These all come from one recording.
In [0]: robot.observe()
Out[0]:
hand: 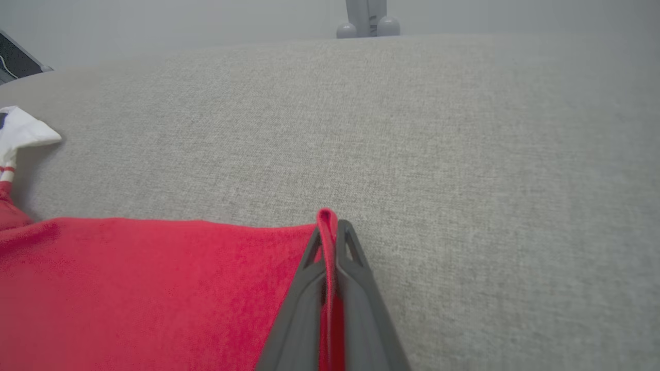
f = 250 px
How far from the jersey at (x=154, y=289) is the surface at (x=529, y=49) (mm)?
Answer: 254 mm
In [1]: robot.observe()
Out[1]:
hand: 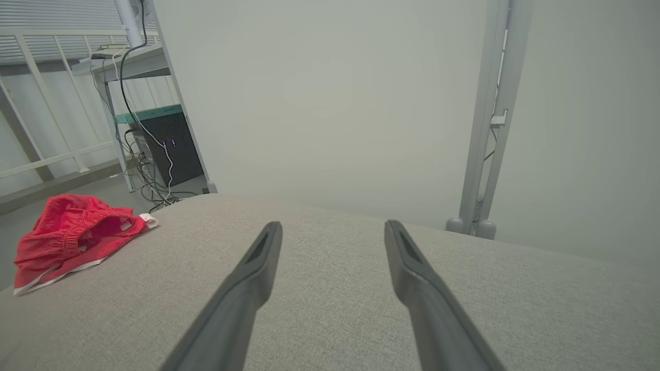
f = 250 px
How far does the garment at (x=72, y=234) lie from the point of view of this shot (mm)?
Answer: 360 mm
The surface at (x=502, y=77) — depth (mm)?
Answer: 486 mm
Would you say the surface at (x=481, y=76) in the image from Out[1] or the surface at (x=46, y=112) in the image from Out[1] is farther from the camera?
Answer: the surface at (x=46, y=112) in the image from Out[1]
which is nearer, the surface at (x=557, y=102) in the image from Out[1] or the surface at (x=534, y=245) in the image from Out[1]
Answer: the surface at (x=557, y=102) in the image from Out[1]
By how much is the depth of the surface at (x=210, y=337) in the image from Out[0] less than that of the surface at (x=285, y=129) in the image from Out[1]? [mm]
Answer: 693 mm
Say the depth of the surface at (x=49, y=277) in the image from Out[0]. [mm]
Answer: 120 mm
